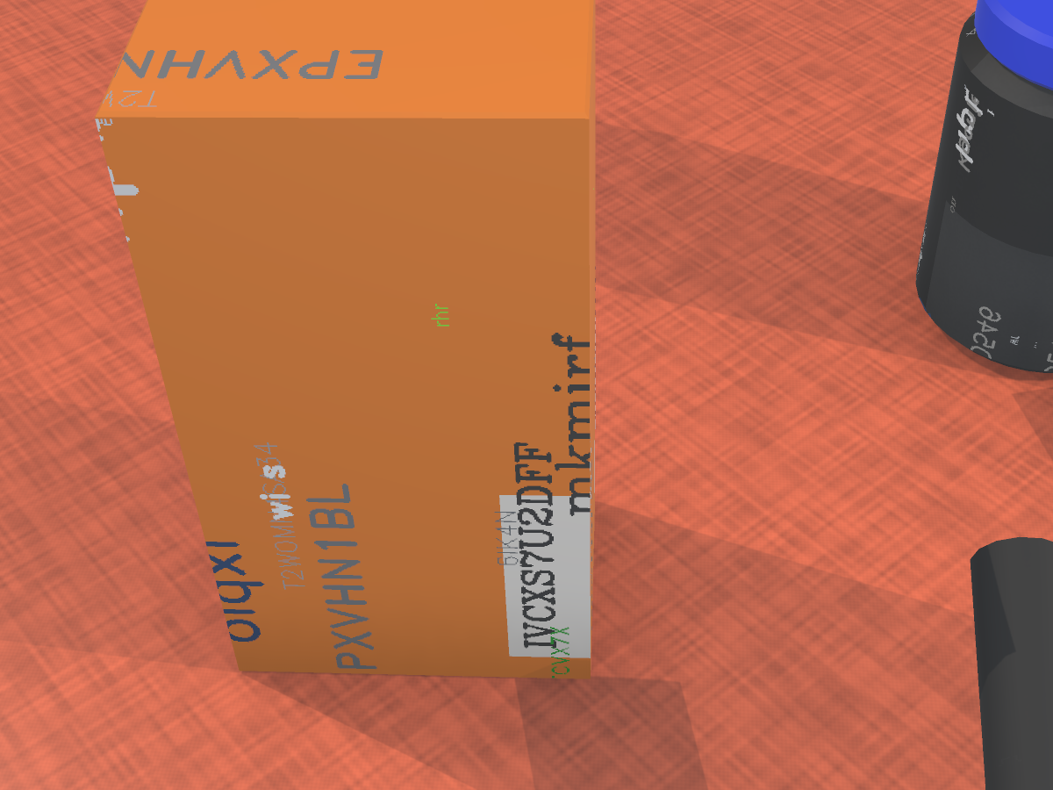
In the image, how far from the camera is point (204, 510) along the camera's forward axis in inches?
14.33

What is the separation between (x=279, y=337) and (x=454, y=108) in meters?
0.07

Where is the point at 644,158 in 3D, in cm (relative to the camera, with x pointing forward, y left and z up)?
(56.9, -4.3, 8.6)

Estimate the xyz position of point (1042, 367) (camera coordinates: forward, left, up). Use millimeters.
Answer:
(471, -156, 8)

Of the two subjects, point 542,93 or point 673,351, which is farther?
point 673,351

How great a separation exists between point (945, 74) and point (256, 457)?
14.34 inches

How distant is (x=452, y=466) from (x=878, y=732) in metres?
0.13

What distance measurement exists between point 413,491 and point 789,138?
27.7cm

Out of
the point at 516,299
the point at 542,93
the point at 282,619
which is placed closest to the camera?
the point at 542,93

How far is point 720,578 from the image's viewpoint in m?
0.42

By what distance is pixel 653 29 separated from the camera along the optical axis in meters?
0.63

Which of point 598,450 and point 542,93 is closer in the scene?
point 542,93

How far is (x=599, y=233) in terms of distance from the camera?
21.17 inches

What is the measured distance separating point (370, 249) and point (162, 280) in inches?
1.73

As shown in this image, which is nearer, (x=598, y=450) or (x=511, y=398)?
(x=511, y=398)

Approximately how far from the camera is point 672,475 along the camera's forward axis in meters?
0.45

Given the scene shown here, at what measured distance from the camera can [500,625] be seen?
38.8 centimetres

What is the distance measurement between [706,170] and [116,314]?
0.699 ft

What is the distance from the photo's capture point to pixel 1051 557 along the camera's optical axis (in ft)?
1.09

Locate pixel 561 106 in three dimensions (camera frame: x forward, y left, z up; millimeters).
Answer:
(286, -6, 53)

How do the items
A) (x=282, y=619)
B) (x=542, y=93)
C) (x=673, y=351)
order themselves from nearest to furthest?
(x=542, y=93) → (x=282, y=619) → (x=673, y=351)

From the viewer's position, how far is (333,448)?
1.139 ft

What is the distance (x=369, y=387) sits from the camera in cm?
33.4
